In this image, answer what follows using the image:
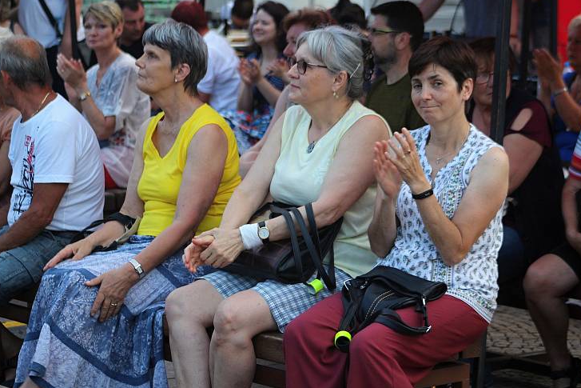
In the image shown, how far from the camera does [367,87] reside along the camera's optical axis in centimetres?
699

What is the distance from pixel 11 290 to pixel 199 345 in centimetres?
146

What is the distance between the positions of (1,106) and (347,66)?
2573 mm

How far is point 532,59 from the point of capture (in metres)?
10.4

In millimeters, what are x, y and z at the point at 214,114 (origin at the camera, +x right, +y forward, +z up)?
(-333, 6927, 350)

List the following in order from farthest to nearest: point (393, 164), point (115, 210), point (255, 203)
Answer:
point (115, 210) → point (255, 203) → point (393, 164)

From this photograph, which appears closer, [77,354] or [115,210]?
[77,354]

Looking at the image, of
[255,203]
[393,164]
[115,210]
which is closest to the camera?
[393,164]

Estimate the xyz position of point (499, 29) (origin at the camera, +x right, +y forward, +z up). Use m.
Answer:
(0.83, 6.28, 0.65)

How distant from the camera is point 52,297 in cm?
646

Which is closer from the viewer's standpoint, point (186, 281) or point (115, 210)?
point (186, 281)

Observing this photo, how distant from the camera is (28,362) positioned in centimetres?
647

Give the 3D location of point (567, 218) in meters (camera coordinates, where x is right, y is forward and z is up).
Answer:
(1.20, 6.82, -0.11)

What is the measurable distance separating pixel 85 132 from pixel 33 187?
39 cm

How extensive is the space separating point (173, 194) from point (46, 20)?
550cm

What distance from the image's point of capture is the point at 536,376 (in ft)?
25.6

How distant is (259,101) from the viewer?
9.90 m

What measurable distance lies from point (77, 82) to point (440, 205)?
3899 mm

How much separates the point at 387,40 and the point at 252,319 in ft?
9.07

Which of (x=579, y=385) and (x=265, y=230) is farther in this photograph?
(x=579, y=385)

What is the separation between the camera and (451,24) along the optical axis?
11.1 metres

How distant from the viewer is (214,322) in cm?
568

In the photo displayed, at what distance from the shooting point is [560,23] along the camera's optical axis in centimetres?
1365
